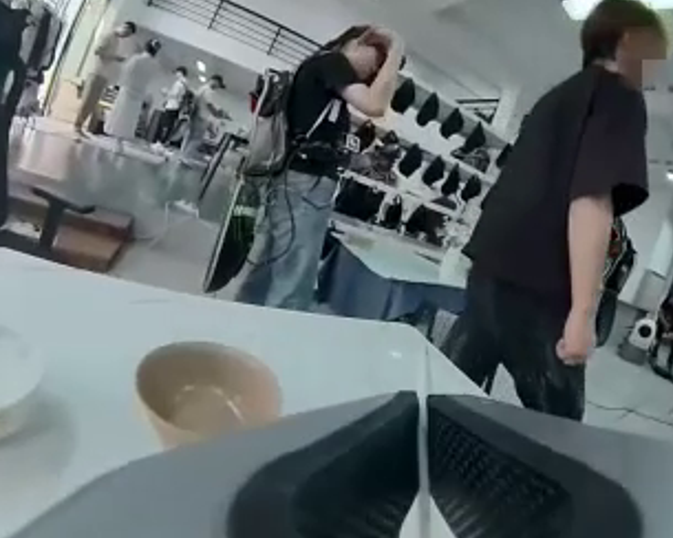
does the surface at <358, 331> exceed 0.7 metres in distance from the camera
No
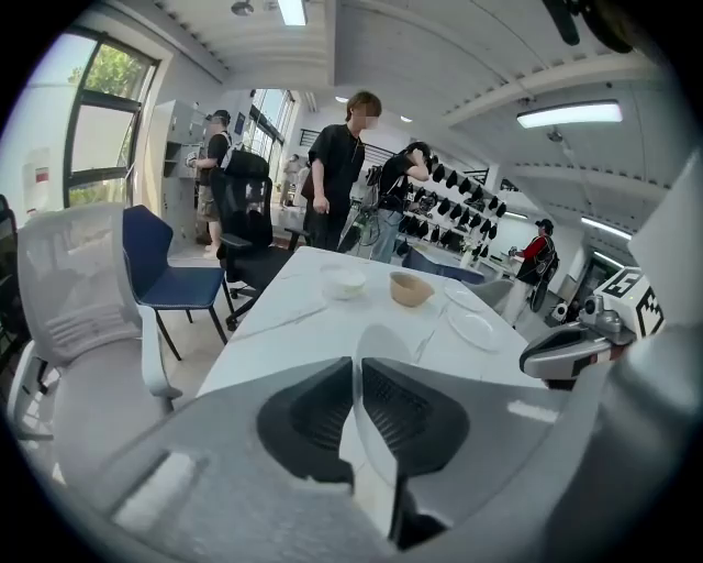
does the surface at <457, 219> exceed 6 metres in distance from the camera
No
